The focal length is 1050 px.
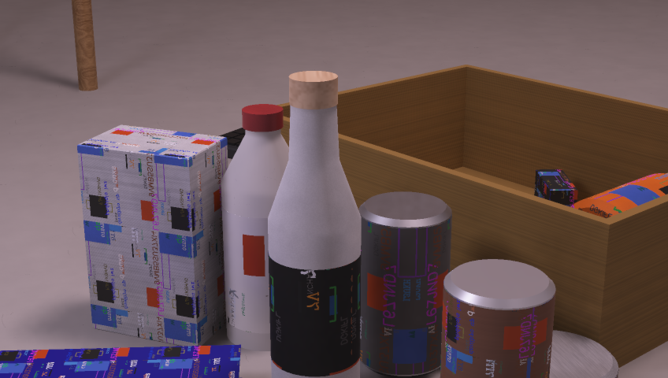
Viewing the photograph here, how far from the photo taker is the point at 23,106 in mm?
1480

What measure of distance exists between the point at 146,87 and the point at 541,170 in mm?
729

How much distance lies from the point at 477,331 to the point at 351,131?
499 mm

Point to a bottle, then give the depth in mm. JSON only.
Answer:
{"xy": [314, 244], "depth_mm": 649}

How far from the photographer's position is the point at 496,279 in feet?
2.047

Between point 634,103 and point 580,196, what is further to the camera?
point 580,196

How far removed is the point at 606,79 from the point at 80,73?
799mm

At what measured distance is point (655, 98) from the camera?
1.522 m

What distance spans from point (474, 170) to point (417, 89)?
13.0cm

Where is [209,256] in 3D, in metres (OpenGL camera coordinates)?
(-0.094, -0.051, -0.797)

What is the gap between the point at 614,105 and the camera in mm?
1036

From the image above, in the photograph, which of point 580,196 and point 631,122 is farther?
point 580,196

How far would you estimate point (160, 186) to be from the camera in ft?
2.509

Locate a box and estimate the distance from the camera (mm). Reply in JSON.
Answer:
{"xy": [154, 232], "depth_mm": 780}

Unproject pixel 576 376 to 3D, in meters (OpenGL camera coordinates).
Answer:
(0.159, -0.123, -0.690)

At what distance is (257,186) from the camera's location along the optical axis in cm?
75.6

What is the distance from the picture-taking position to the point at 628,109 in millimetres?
1026

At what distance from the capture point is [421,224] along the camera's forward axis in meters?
0.717

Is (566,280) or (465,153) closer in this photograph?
(566,280)
